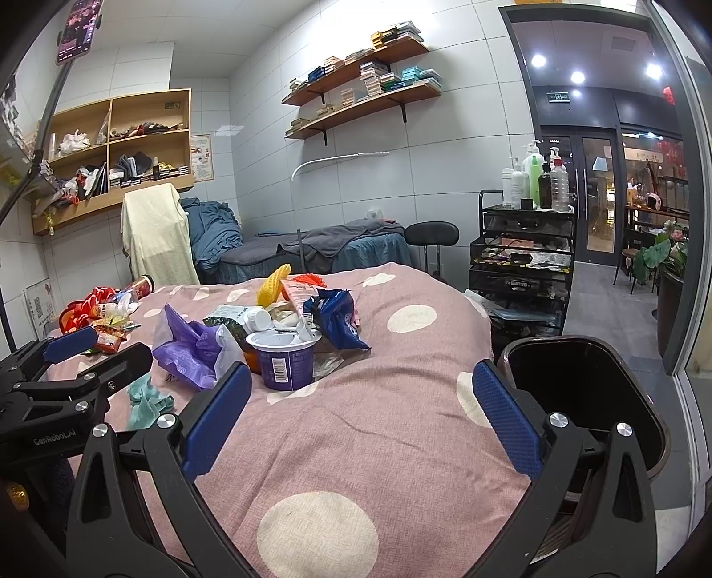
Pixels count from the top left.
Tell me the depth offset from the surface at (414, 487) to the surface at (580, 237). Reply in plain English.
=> About 2.98 metres further away.
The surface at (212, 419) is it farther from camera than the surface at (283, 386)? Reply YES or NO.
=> NO
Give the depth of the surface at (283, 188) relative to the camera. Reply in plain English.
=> The depth is 2.30 metres.
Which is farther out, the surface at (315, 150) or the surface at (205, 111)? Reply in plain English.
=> The farther one is the surface at (205, 111).
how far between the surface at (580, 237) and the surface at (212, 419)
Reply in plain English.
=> About 4.60 metres, straight-line.
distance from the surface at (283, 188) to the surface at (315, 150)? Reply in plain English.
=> Around 0.54 metres, point to point.
